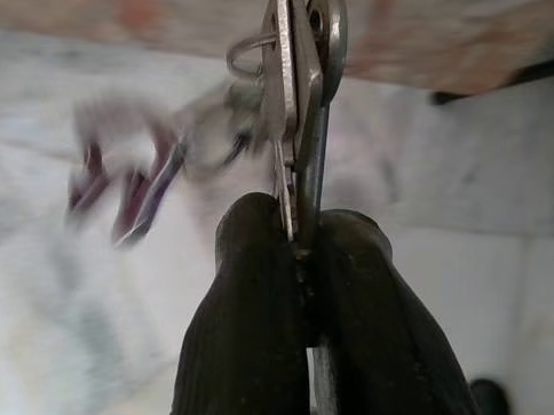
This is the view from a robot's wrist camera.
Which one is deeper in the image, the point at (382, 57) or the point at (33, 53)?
the point at (33, 53)
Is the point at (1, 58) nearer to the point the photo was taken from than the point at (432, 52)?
no
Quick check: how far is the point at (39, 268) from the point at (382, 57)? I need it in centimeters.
58.1 centimeters
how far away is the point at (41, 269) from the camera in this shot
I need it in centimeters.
70.5 centimeters
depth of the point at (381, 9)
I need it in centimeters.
39.8 centimeters
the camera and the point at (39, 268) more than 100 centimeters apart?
no
